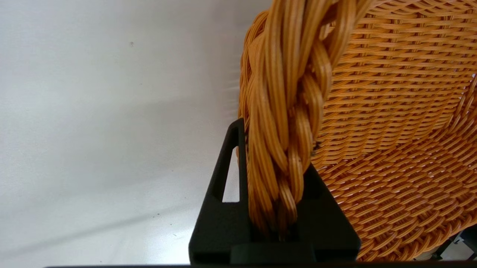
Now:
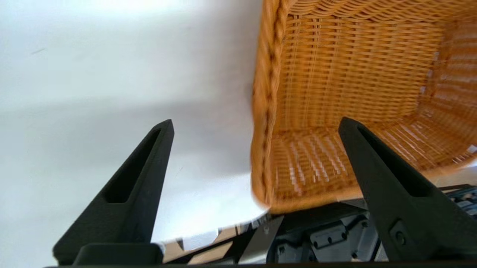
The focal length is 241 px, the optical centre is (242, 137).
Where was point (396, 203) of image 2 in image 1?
on the gripper
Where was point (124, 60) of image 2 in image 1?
[27, 103]
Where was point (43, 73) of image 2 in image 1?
out of view
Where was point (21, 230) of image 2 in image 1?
out of view
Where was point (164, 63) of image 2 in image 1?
[95, 100]
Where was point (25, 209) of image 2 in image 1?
out of view
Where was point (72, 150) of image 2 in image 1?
out of view
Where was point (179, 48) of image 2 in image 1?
[115, 76]
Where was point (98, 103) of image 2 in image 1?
[2, 165]
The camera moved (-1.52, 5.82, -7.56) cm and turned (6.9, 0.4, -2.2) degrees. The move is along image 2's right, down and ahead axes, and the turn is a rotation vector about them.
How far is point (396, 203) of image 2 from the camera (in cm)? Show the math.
Same point in image 1: it moves with the camera, so can't triangulate
Estimated depth ≈ 8.1 cm
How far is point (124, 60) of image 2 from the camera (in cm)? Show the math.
Same point in image 1: (27, 103)
Lens distortion: small
Without the rotation = (27, 103) rotated by (-6.9, -0.4, 2.2) degrees = (27, 124)
Disparity in x = 27 − 124 = -97 px
Pixels from centre = 27 − 242 = -215 px
Depth = (focal length × move right − pixels from centre × move ahead) / disparity = (241 × (-1.52) − (-215) × (-7.56)) / (-97) = (-366.32 − 1625.4) / (-97) = -1991.72 / (-97) = 20.5 cm
